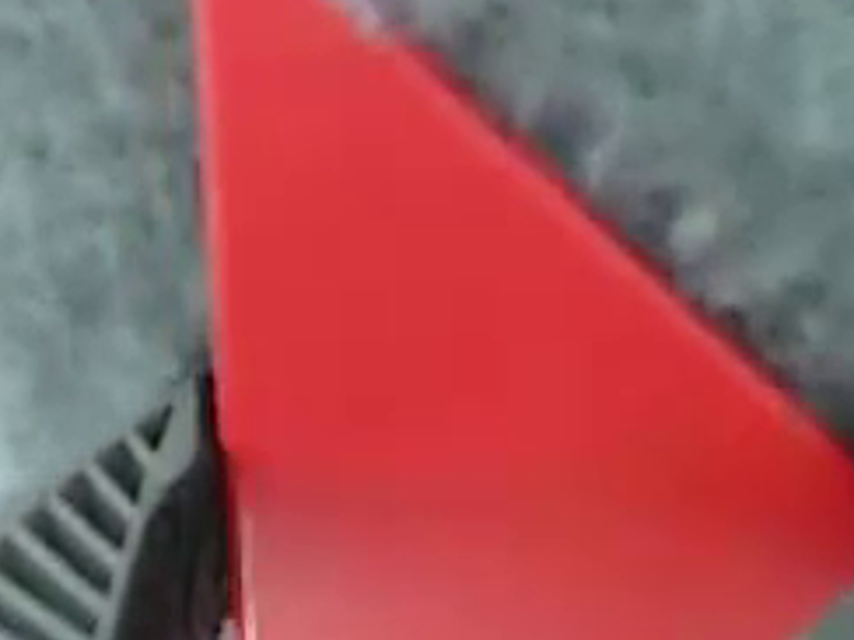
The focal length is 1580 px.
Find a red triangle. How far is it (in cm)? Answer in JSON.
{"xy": [540, 522], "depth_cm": 11.3}
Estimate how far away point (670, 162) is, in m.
0.11
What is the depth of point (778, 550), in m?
0.11
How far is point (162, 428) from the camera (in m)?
0.11
